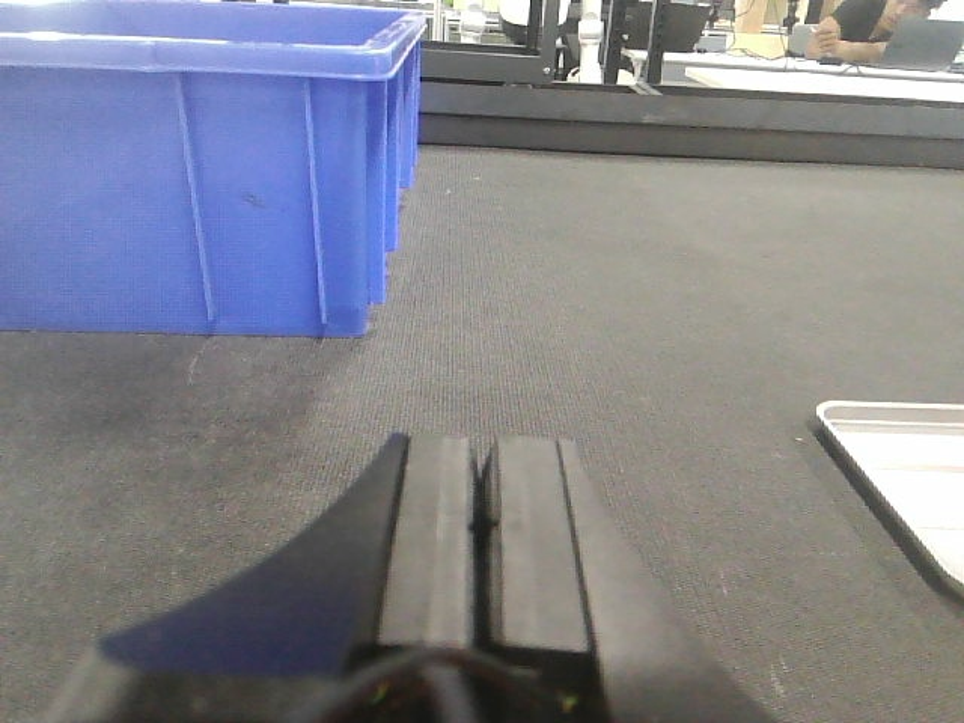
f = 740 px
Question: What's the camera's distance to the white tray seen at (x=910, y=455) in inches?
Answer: 14.8 inches

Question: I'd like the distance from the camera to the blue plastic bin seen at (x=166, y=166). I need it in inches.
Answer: 15.6 inches

